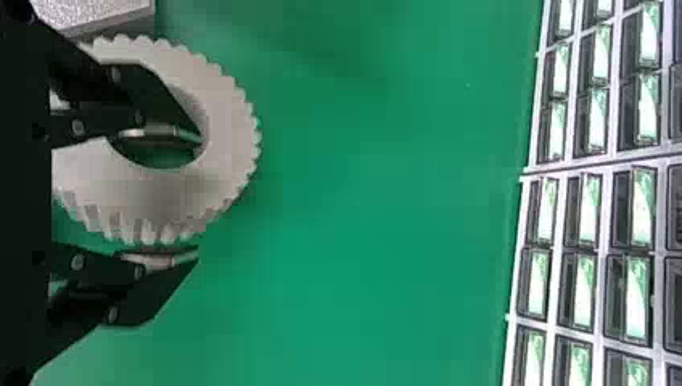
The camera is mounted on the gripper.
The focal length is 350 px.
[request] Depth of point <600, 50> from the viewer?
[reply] 0.375 m
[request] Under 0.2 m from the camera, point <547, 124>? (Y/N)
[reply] N
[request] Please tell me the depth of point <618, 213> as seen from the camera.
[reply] 0.315 m
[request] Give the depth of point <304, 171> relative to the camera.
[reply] 0.285 m
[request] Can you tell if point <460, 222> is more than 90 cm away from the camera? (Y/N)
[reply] N
